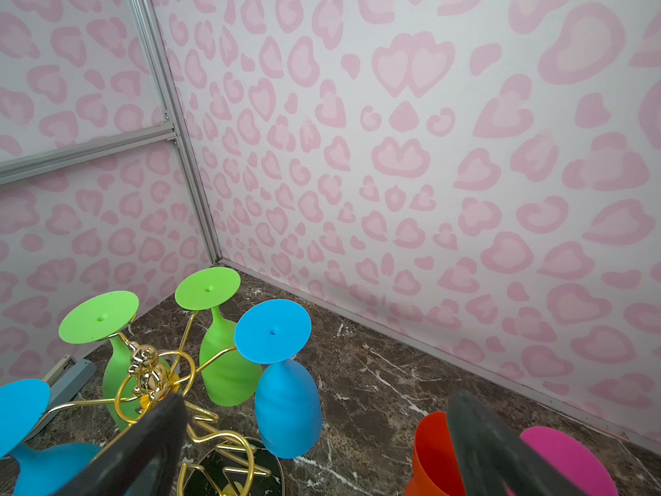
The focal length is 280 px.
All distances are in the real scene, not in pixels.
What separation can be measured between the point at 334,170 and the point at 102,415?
0.637 metres

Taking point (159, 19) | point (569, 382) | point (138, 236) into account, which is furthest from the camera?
point (138, 236)

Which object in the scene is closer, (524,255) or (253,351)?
(253,351)

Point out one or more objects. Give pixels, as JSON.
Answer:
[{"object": "gold wire wine glass rack", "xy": [146, 373]}]

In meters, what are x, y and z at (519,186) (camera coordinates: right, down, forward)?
(0.276, -0.084, 0.424)

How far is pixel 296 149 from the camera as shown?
1.947 ft

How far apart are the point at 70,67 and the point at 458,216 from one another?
0.798m

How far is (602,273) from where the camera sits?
420mm

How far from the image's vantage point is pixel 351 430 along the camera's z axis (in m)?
0.486

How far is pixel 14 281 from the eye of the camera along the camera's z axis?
53.2cm

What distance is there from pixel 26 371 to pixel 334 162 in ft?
2.646

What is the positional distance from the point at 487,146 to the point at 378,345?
1.372ft

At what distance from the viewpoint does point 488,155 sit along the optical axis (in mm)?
428

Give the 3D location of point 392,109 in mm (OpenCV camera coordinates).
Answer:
(101, -213, 466)

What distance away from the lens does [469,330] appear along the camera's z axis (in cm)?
57.3

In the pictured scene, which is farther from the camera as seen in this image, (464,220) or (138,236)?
(138,236)

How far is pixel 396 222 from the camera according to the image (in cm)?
55.1

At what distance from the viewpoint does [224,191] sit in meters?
0.776
